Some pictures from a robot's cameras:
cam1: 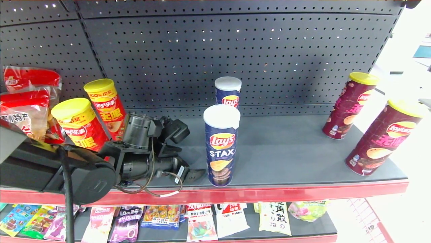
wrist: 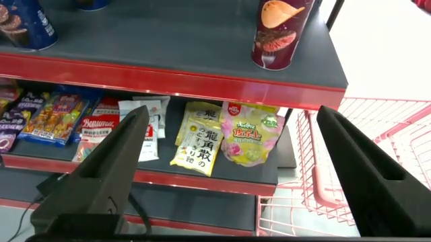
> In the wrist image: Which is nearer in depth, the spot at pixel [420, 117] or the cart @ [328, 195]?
the cart @ [328, 195]
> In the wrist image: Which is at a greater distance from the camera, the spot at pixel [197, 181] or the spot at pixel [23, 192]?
the spot at pixel [23, 192]
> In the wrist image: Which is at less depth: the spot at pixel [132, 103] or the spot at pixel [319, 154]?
the spot at pixel [319, 154]
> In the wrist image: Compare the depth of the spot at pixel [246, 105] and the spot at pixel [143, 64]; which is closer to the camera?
the spot at pixel [143, 64]
